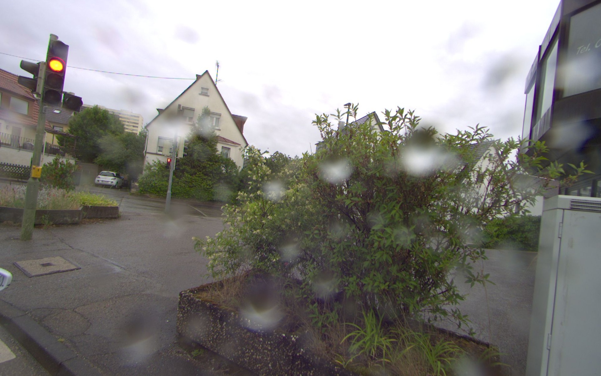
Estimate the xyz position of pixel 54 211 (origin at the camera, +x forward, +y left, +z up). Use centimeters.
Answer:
(667, 535, -32)

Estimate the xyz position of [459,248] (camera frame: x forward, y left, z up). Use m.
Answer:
(2.26, -1.15, -0.36)

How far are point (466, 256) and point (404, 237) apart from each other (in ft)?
2.25

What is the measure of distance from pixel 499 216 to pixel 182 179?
2446cm

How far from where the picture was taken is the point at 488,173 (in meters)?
2.26

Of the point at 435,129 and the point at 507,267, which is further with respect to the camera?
the point at 507,267

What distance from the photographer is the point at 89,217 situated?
8.03m

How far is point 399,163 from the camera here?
2326mm

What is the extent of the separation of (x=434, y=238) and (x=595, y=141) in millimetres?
8218

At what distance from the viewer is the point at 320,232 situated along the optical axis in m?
2.84

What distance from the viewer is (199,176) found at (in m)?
24.4

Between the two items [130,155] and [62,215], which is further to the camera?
[130,155]

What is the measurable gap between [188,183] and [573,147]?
22716mm

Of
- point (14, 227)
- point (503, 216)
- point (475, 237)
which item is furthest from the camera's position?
point (14, 227)

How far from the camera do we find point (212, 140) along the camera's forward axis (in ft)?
82.0

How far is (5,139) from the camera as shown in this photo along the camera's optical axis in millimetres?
26129

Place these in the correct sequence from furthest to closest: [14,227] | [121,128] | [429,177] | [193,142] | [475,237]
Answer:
[121,128]
[193,142]
[14,227]
[475,237]
[429,177]

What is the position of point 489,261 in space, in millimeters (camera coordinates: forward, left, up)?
(1982, -1201, -399)

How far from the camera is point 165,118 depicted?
1040 inches

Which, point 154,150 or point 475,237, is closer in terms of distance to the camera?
point 475,237

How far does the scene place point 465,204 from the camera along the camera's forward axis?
6.83 feet

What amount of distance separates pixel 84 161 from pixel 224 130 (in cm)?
2162

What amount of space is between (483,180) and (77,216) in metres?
8.06
